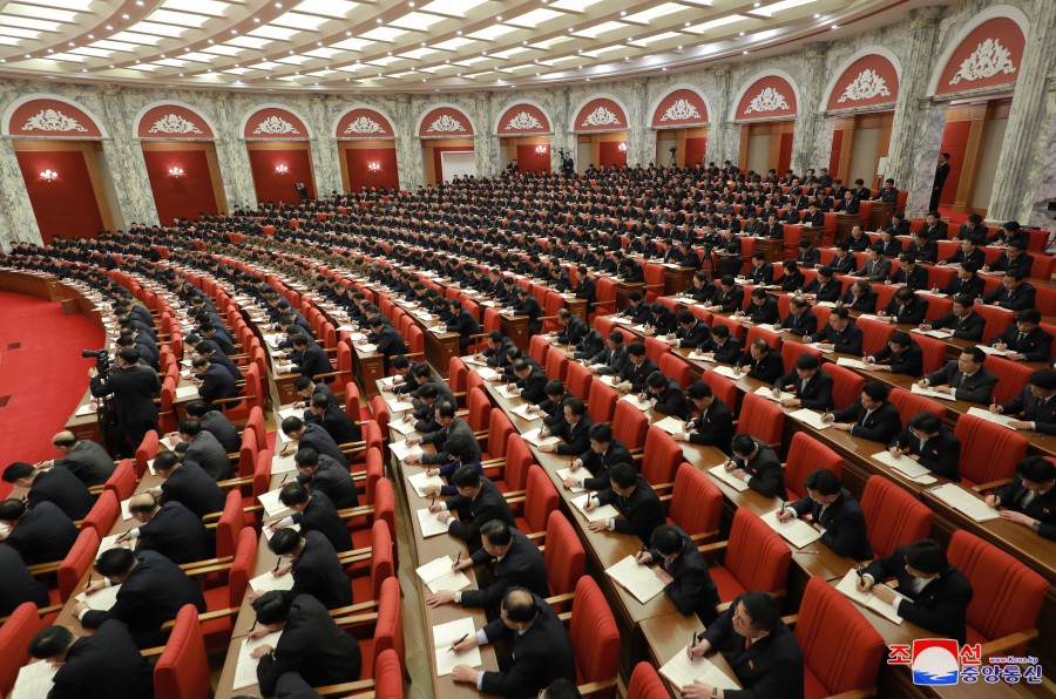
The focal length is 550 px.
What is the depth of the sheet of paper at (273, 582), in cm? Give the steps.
Endpoints: (248, 583), (293, 579)
Physical size ≈ 28.0 cm
Apparent size = √((293 − 248)² + (583 − 579)²) = 45 px
Depth = focal length × physical size ÷ apparent size = 550 × 28.0 ÷ 45 = 342.2 cm
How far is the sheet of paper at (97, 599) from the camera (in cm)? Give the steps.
Endpoints: (75, 598), (120, 586)
Physical size ≈ 29.1 cm
Apparent size = √((120 − 75)² + (598 − 586)²) = 47 px
Depth = focal length × physical size ÷ apparent size = 550 × 29.1 ÷ 47 = 340.5 cm
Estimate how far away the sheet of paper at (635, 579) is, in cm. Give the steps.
Endpoints: (616, 563), (656, 596)
Physical size ≈ 30.9 cm
Apparent size = √((656 − 616)² + (596 − 563)²) = 52 px
Depth = focal length × physical size ÷ apparent size = 550 × 30.9 ÷ 52 = 326.8 cm
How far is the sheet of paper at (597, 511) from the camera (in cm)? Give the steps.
Endpoints: (570, 500), (618, 514)
Physical size ≈ 34.9 cm
Apparent size = √((618 − 570)² + (514 − 500)²) = 50 px
Depth = focal length × physical size ÷ apparent size = 550 × 34.9 ÷ 50 = 383.9 cm
